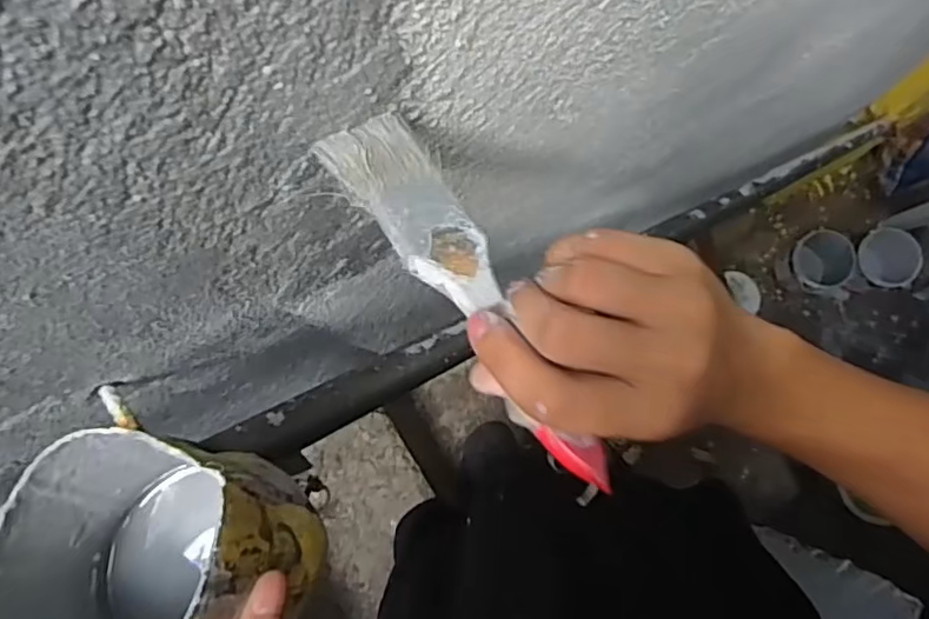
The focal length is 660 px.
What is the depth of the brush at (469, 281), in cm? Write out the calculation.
Opposite edges: (340, 130), (610, 493)
True size across the view ≈ 17.9 cm
Size in the image = √((610 - 340)² + (493 - 130)²) = 452 px
Distance from the camera = focal length · true size / size in the image = 660 · 17.9 / 452 = 26.1 cm
